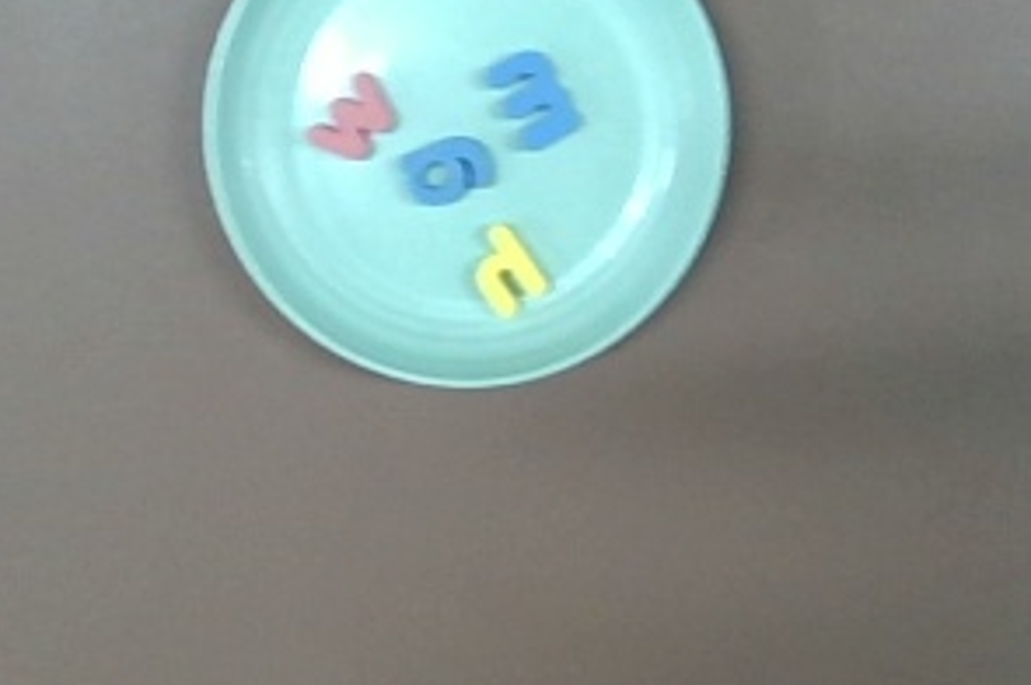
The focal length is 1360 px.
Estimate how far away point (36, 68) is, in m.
0.541
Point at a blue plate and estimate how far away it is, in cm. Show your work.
Position in the image: (466, 78)
Opposite edges: (204, 125), (728, 125)
Span in the image = 728 - 204 = 524 px
Actual span ~ 20.0 cm
Distance = focal length * actual span / span in the image = 1360 * 20.0 / 524 = 51.9 cm
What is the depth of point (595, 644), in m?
0.577
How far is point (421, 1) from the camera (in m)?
0.531
